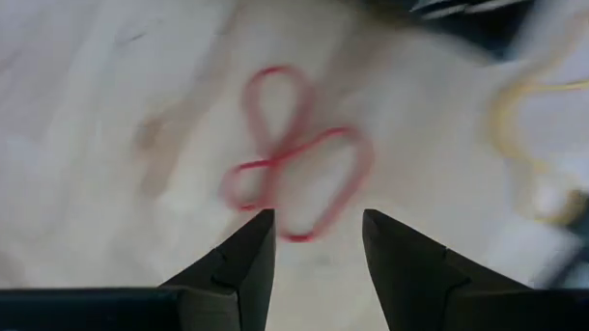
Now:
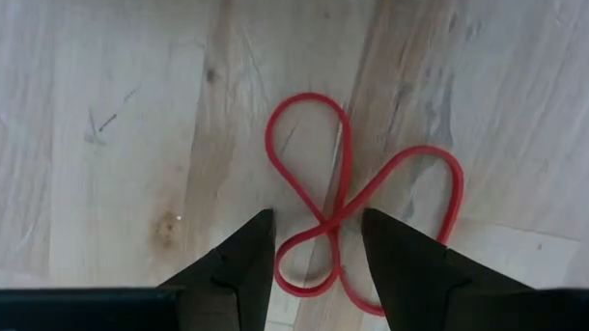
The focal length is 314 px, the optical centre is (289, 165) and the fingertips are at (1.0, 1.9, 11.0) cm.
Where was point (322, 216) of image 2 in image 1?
[272, 153]
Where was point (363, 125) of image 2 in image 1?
[314, 102]
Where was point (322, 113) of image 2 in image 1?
[290, 85]
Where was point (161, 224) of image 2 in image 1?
[149, 128]
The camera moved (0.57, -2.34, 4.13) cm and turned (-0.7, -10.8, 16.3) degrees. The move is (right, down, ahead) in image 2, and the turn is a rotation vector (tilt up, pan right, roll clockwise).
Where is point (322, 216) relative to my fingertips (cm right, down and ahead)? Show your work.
In image 1: (272, 153)
Lens distortion: small
With the camera's turn undone = (272, 153) rotated by (0.7, 10.8, -16.3) degrees = (327, 146)
Shift in y = 146 - 216 = -70 px
Pixels from centre = 146 - 165 = -19 px
Depth = (focal length × move down - pixels from centre × move ahead) / shift = (314 × (-2.34) - (-19) × 4.13) / (-70) = (-734.76 - (-78.47)) / (-70) = -656.29 / (-70) = 9.4 cm
Right of the camera = (x - centre x) × depth / focal length = (322 - 289) × 9.4 / 314 = 1.0 cm
Down from the camera = (y - centre y) × depth / focal length = (216 - 165) × 9.4 / 314 = 1.5 cm
Offset = (right, down, depth) - fingertips = (1.0, 1.5, 9.4) - (1.0, 1.9, 11.0) = (0.0, -0.4, -1.6) cm
Would closing now pinch that exact spot? yes
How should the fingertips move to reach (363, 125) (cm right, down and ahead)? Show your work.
In image 1: (314, 102)
Lens distortion: small
With the camera's turn undone = (314, 102) rotated by (0.7, 10.8, -16.3) degrees = (354, 83)
Shift in y = 83 - 125 = -42 px
Pixels from centre = 83 - 165 = -82 px
Depth = (focal length × move down - pixels from centre × move ahead) / shift = (314 × (-2.34) - (-82) × 4.13) / (-42) = (-734.76 - (-338.66)) / (-42) = -396.1 / (-42) = 9.4 cm
Right of the camera = (x - centre x) × depth / focal length = (363 - 289) × 9.4 / 314 = 2.2 cm
Down from the camera = (y - centre y) × depth / focal length = (125 - 165) × 9.4 / 314 = -1.2 cm
Offset = (right, down, depth) - fingertips = (2.2, -1.2, 9.4) - (1.0, 1.9, 11.0) = (1.2, -3.1, -1.6) cm
Would closing now pinch that exact spot? no
